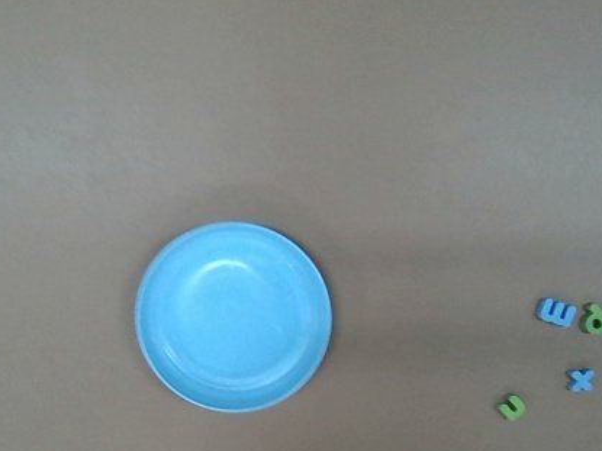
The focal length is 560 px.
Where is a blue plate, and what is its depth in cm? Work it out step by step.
Location: (232, 308)
Edge pixels: (135, 316), (331, 316)
Apparent span = 331 − 135 = 196 px
Actual span ≈ 20.2 cm
Distance from the camera = focal length × actual span / apparent span = 560 × 20.2 / 196 = 57.7 cm
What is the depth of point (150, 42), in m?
0.550
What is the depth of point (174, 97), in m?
0.560
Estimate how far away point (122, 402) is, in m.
0.619
